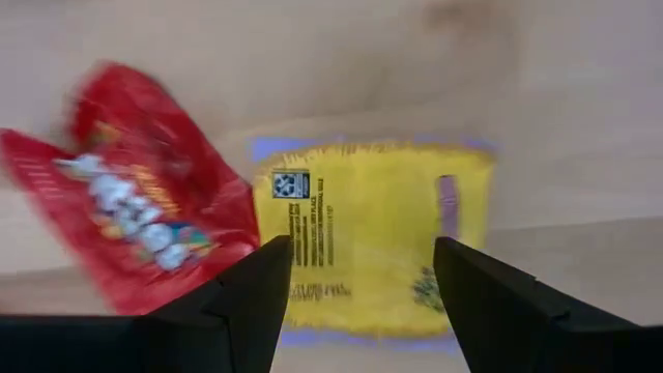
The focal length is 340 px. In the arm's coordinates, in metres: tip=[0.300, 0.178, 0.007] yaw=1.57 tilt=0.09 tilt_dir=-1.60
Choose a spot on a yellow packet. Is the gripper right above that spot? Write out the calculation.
Yellow packet: at (369, 244)
Where the gripper would land: (365, 230)
Gap right in the image ~ 0.002 m
Gap up in the image ~ -0.006 m
Image right, in the arm's axes = (cos(yaw), sin(yaw)) = (cos(1.57), sin(1.57)) = (0.001, 1.000)
Image up, in the arm's axes = (-sin(yaw), cos(yaw)) = (-1.000, 0.001)
Move = gap right * image right + gap up * image up = 0.002 * (0.001, 1.000) + (-0.006) * (-1.000, 0.001) = (0.006, 0.002) m
New position = tip + move = (0.300, 0.178) + (0.006, 0.002) = (0.306, 0.180) m
Length of the move = sqrt(0.006**2 + 0.002**2) = 0.006 m
Lined up (within 0.02 m)? 0.006 < 0.02, so yes
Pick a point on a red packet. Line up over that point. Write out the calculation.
Red packet: at (136, 224)
Where the gripper would land: (365, 230)
Gap right in the image ~ -0.079 m
Gap up in the image ~ 0.003 m
Image right, in the arm's axes = (cos(yaw), sin(yaw)) = (cos(1.57), sin(1.57)) = (0.001, 1.000)
Image up, in the arm's axes = (-sin(yaw), cos(yaw)) = (-1.000, 0.001)
Move = gap right * image right + gap up * image up = -0.079 * (0.001, 1.000) + 0.003 * (-1.000, 0.001) = (-0.003, -0.079) m
New position = tip + move = (0.300, 0.178) + (-0.003, -0.079) = (0.297, 0.099) m
Length of the move = sqrt((-0.003)**2 + (-0.079)**2) = 0.079 m
Lined up before the move (within 0.02 m)? 0.079 >= 0.02, so no
